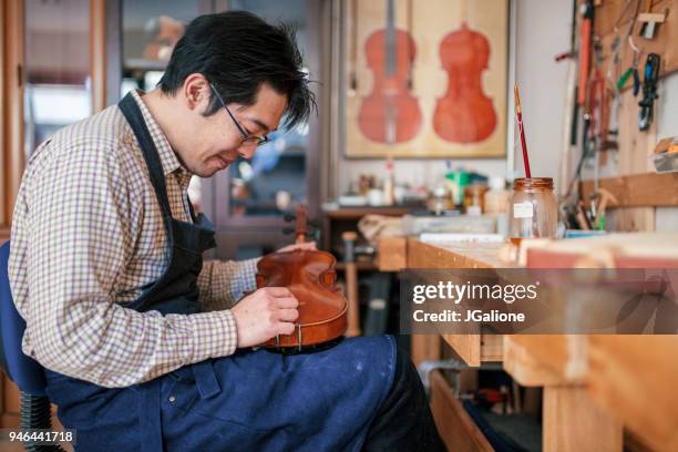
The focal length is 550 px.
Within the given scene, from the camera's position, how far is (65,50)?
2846 mm

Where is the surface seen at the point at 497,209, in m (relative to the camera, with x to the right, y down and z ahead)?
(0.66, -0.07, 2.29)

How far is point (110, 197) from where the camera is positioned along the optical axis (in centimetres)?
98

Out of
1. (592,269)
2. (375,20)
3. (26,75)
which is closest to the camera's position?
(592,269)

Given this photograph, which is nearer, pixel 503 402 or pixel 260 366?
pixel 260 366

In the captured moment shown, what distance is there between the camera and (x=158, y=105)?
1246 millimetres

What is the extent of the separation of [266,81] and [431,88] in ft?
7.63

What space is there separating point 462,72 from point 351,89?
26.8 inches

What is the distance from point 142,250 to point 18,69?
2189 millimetres

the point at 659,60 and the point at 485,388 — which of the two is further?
the point at 485,388

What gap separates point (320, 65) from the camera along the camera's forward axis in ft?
9.86

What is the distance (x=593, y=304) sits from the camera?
2.15 feet

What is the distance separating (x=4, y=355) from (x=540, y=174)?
8.21ft

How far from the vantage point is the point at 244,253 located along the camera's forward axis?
3.04 m

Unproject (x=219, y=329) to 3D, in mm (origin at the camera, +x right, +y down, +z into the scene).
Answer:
(-224, 195, 1043)

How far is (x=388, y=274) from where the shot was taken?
3.14 m

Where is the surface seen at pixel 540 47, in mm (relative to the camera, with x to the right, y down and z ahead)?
(1168, -1040, 3225)

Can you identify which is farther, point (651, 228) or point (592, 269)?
point (651, 228)

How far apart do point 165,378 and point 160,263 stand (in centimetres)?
25

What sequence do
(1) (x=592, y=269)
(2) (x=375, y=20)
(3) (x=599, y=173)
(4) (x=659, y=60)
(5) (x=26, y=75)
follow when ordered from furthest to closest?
(2) (x=375, y=20), (5) (x=26, y=75), (3) (x=599, y=173), (4) (x=659, y=60), (1) (x=592, y=269)

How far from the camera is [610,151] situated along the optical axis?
2.20 meters

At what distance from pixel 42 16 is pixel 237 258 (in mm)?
1575

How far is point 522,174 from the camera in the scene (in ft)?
7.78
